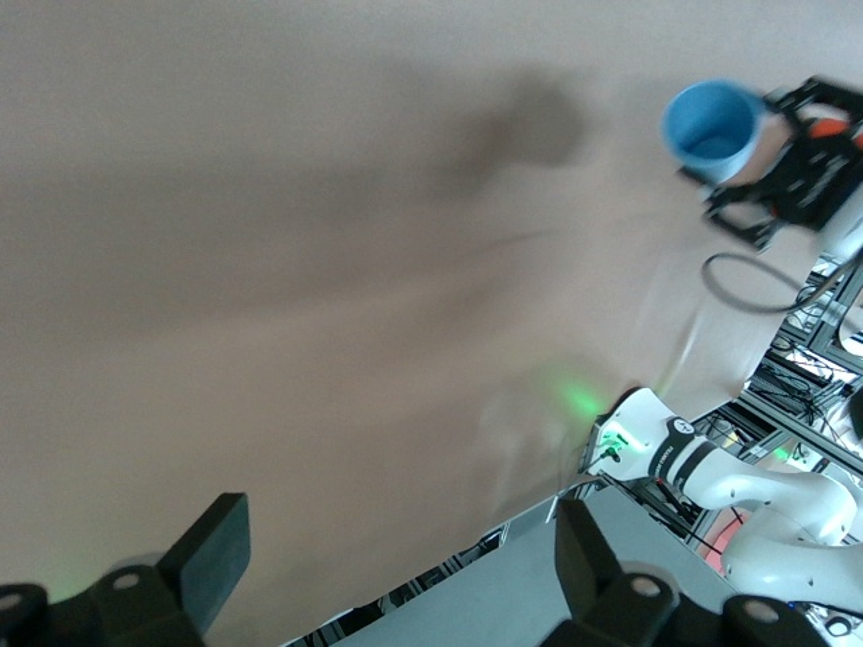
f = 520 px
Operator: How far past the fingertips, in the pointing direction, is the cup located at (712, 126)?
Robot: The along-axis distance from the fingertips to the cup located at (712, 126) works out to 306 mm.
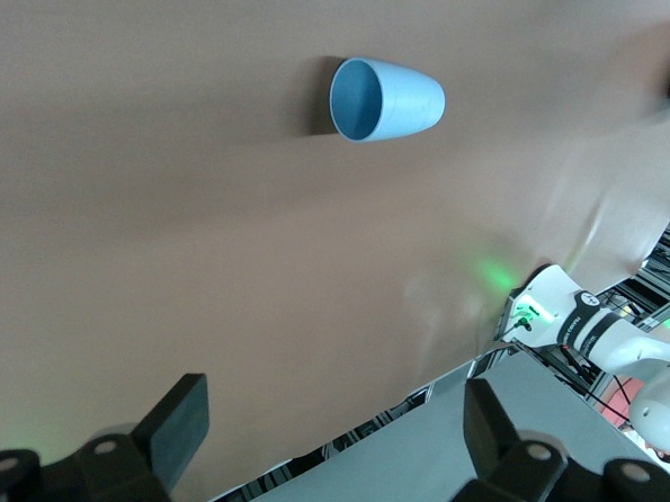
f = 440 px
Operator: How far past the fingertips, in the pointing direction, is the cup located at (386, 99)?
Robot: The along-axis distance from the fingertips to the cup located at (386, 99) works out to 239 mm.
